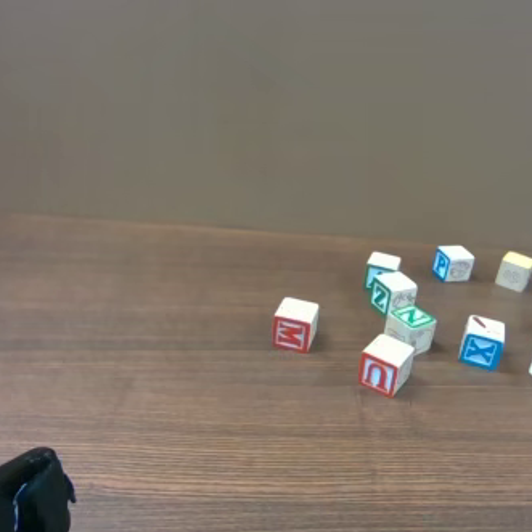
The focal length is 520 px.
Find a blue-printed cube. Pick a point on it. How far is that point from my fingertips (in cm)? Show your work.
Where the fingertips would meet: at (315, 475), depth: about 9.5 cm
Blue-printed cube: at (482, 347), depth: about 42.1 cm
Forward = object depth - fingertip depth = 42.1 - 9.5 = 32.6 cm
Right of the fingertips: about 13.2 cm
Down from the fingertips: about 1.2 cm
Distance = sqrt(forward^2 + right^2 + down^2) = sqrt(32.6^2 + 13.2^2 + 1.2^2) = 35.2 cm
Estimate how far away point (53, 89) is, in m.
0.528
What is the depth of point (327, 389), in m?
0.382
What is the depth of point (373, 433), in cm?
34.9
